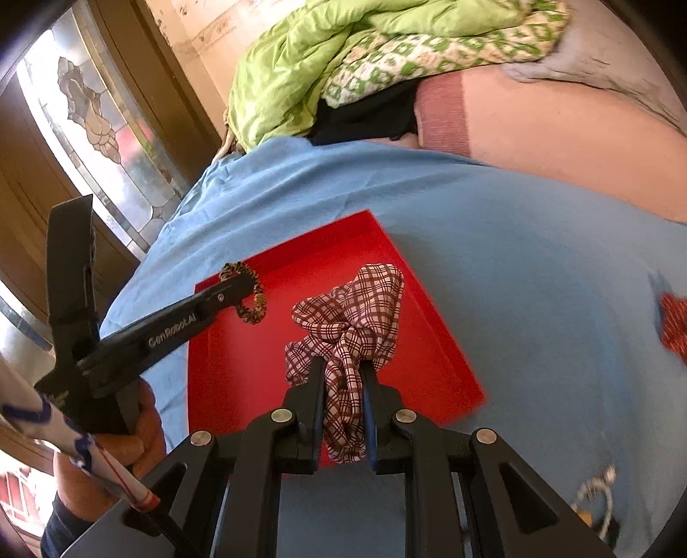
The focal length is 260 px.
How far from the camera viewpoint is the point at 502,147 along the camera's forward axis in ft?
1.096

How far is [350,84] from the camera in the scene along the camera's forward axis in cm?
39.3

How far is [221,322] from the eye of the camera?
0.958ft

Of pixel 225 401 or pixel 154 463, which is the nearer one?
pixel 154 463

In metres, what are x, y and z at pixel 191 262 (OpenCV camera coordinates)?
(-0.237, -0.053, 0.373)

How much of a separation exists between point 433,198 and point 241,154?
1.845 ft

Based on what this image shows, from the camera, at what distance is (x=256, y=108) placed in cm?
45.4

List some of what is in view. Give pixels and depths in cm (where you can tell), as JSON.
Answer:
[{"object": "hair tie", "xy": [252, 300]}, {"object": "red scrunchie", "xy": [675, 326]}, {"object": "red-and-white plaid scrunchie", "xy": [351, 313], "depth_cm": 12.3}, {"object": "stained-glass door", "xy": [98, 128]}]

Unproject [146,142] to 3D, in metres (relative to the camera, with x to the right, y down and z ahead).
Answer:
(-0.703, -0.560, 0.647)

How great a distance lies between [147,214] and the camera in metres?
0.755

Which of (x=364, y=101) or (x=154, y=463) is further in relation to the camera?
(x=364, y=101)

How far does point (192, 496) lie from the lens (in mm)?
40

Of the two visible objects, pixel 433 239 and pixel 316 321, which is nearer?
pixel 316 321

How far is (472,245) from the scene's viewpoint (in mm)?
264

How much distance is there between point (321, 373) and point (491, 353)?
0.164 m

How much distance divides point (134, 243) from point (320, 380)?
999mm

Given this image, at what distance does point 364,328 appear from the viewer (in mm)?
117

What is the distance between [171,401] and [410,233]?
0.348m
